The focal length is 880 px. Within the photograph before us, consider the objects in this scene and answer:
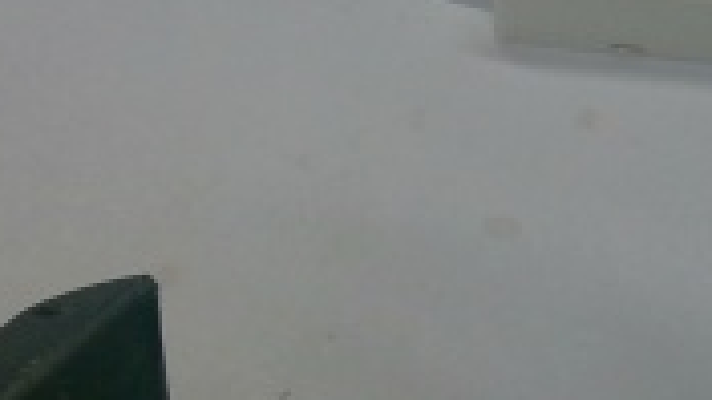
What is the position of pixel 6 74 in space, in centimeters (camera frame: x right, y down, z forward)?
(-10.7, -3.8, 29.8)

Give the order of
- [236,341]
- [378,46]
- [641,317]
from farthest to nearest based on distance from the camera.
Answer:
[378,46]
[236,341]
[641,317]

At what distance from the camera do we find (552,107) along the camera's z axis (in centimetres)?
24.7

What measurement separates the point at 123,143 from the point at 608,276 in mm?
146

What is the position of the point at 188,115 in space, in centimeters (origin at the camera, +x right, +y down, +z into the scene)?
(-4.8, -2.5, 27.2)

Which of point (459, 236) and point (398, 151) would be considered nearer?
point (459, 236)

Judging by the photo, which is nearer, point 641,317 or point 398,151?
point 641,317

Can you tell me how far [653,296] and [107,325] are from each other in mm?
155

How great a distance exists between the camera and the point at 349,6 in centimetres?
28.7

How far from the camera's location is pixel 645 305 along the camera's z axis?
0.20 m

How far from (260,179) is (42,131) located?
0.239 ft

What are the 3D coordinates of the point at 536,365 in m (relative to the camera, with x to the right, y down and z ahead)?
(0.043, 0.039, 0.202)

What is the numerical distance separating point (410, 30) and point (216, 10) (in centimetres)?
6.5

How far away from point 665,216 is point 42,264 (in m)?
0.17

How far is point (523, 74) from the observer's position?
0.838 ft

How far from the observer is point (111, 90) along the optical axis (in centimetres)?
28.5

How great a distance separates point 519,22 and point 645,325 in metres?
0.10

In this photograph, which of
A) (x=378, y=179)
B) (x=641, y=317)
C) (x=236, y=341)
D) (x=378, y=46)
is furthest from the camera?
(x=378, y=46)

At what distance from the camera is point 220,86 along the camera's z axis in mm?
276

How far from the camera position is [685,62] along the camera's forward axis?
0.25m

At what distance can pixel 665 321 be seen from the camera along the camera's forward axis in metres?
0.20

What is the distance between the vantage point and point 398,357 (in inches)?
8.30
